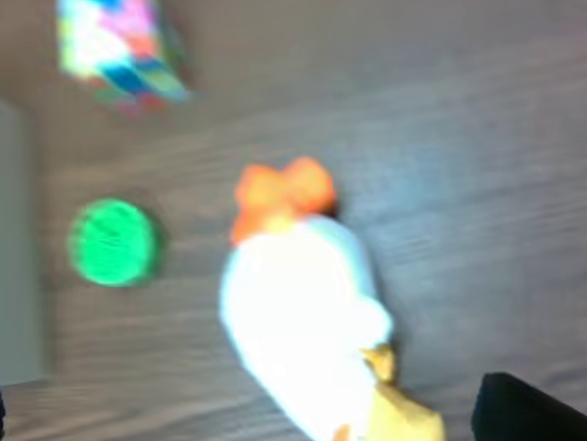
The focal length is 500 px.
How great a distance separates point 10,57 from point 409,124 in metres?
0.302

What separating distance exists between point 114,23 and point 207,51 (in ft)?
0.221

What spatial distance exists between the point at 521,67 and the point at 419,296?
13.5 cm

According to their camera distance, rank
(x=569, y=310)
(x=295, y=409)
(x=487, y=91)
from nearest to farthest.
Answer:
(x=295, y=409) < (x=569, y=310) < (x=487, y=91)

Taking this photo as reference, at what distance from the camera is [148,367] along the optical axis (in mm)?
295

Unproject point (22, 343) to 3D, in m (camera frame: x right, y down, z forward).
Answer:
(-0.167, 0.076, 0.289)

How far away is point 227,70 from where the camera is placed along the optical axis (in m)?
0.320

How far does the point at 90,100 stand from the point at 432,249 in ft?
0.808

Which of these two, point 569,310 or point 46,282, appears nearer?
point 569,310

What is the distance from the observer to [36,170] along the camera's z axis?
1.106 feet

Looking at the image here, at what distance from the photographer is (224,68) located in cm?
32.1

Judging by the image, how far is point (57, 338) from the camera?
31.0cm

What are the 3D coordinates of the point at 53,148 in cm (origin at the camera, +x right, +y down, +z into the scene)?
(-17.2, -5.1, 33.8)

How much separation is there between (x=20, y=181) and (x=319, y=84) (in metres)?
0.208

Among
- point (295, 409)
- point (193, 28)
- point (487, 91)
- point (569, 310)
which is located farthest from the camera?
point (193, 28)

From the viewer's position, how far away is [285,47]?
314 mm

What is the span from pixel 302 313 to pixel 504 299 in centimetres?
11.0

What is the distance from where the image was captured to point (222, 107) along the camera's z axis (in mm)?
316

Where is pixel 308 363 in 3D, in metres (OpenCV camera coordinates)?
(0.006, 0.062, 0.221)

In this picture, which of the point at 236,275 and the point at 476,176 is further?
the point at 476,176

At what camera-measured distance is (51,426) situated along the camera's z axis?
0.300 m

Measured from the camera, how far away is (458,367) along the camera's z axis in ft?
0.861

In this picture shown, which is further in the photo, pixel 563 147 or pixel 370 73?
pixel 370 73
